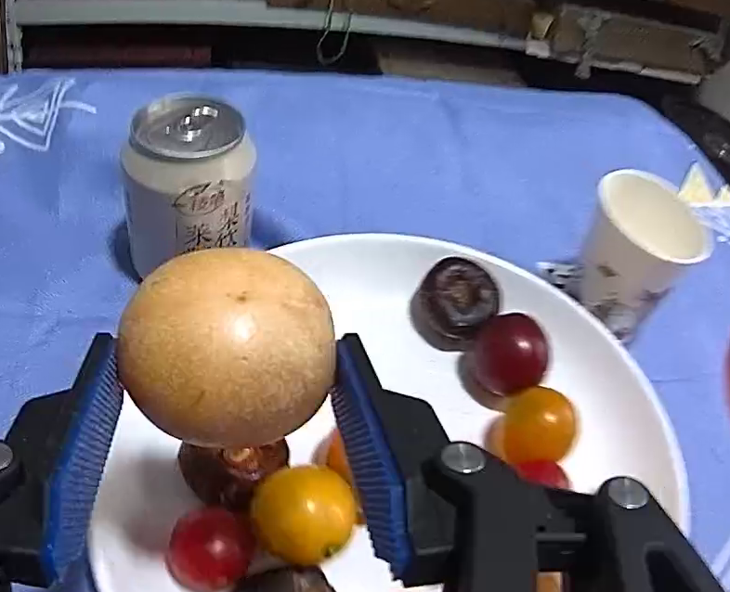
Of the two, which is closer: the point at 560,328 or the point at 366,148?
the point at 560,328

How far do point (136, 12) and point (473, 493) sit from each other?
1232mm

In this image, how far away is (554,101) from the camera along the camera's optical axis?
51.1cm

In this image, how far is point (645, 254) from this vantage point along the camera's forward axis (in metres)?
0.261

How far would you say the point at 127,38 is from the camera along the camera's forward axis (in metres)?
1.096

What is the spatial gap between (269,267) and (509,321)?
17.2cm

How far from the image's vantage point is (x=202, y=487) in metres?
0.199

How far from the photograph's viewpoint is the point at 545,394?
238 millimetres

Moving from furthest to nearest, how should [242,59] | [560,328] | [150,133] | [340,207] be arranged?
[242,59] > [340,207] > [560,328] > [150,133]

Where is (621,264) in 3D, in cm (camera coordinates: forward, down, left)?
(27.5, -1.1, -13.4)

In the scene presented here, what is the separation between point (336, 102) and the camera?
16.60 inches

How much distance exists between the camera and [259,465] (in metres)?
0.207

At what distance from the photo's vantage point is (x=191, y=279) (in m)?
0.109

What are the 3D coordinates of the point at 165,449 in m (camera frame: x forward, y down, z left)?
(0.213, 0.063, 0.076)

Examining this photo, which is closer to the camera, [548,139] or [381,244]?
[381,244]

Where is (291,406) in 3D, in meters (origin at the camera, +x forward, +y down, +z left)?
(0.106, 0.021, 0.013)

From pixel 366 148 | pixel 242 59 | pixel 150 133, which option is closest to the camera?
pixel 150 133

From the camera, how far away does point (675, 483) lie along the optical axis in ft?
0.753

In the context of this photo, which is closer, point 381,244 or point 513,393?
point 513,393

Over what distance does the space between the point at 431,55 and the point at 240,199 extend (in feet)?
3.666

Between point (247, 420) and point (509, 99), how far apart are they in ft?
1.520

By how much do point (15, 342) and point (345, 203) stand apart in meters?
0.211

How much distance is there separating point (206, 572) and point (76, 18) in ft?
3.956
